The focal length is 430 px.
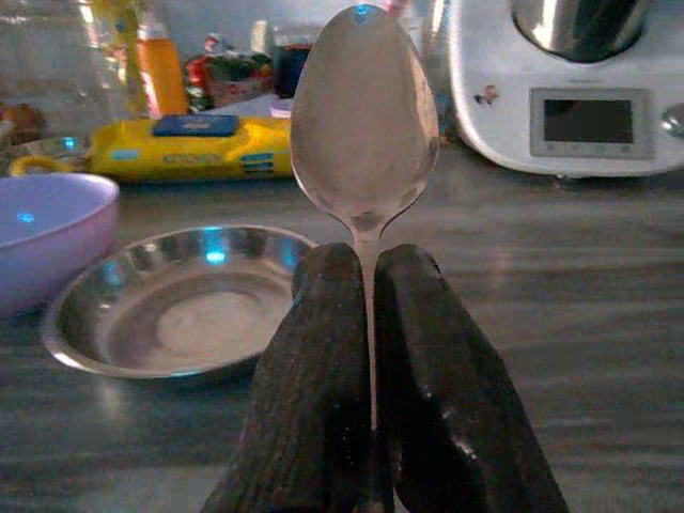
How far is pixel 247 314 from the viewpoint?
0.856 ft

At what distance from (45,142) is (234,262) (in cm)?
45.5

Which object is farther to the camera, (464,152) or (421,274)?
(464,152)

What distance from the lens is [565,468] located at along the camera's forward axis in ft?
0.560

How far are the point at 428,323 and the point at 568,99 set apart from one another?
19.54 inches

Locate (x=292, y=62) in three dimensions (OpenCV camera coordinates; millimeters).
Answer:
(-77, -294, 671)

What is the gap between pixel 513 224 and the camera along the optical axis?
0.380m

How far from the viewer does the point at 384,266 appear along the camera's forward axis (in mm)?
93

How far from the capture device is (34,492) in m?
0.170

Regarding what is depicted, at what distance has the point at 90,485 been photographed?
0.559ft

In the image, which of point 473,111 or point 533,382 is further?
point 473,111

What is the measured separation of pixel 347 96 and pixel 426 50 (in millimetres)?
609

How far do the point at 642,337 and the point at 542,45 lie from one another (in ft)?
1.278

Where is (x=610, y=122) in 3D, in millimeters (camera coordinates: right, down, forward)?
(283, -136, 453)

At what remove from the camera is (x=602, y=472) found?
0.169 m

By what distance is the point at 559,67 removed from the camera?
18.95 inches

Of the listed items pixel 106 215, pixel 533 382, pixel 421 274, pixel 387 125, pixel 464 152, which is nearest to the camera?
pixel 421 274

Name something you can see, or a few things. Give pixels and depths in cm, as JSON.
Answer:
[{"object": "spoon", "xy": [363, 129], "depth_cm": 11.8}]
